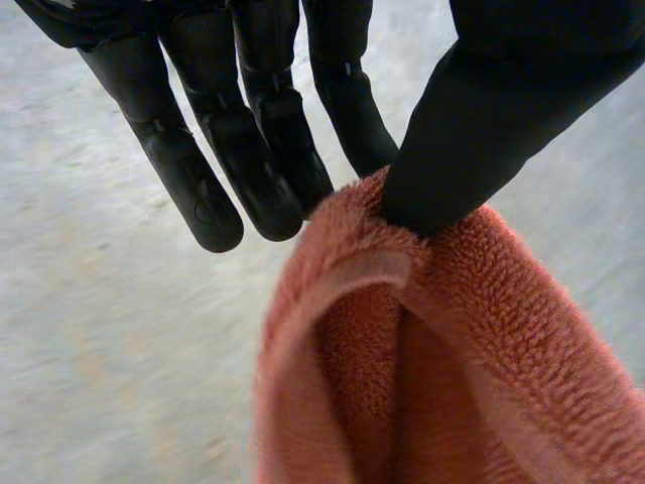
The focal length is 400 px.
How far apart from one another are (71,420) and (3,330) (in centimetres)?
15.8

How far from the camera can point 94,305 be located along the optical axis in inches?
21.65

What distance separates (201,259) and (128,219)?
134mm

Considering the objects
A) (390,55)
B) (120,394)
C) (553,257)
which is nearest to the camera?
(120,394)

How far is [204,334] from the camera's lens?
55.1cm

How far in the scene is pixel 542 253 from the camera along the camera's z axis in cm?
66.6

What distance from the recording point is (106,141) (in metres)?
0.664

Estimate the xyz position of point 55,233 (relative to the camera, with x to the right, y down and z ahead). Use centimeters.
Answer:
(-40.0, -1.8, 58.7)

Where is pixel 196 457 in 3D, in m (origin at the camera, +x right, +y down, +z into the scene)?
(-0.158, 0.263, 0.487)

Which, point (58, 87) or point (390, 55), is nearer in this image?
point (58, 87)

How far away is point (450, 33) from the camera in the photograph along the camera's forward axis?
35.00 inches

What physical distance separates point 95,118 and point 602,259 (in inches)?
35.81

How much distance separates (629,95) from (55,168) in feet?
3.747

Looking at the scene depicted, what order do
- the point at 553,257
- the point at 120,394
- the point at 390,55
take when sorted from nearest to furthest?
the point at 120,394, the point at 553,257, the point at 390,55

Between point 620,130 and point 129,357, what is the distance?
0.996 meters

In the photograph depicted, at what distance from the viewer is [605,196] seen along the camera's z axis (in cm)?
73.3

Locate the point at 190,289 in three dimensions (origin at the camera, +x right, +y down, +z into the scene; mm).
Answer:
(-193, 65, 575)

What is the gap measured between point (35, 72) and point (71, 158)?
8.41 inches

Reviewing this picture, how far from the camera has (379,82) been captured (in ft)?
2.609

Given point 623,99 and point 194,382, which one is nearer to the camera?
point 194,382

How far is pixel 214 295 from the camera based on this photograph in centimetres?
57.5

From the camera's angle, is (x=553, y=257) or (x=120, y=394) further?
(x=553, y=257)

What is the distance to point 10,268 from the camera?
21.94 inches
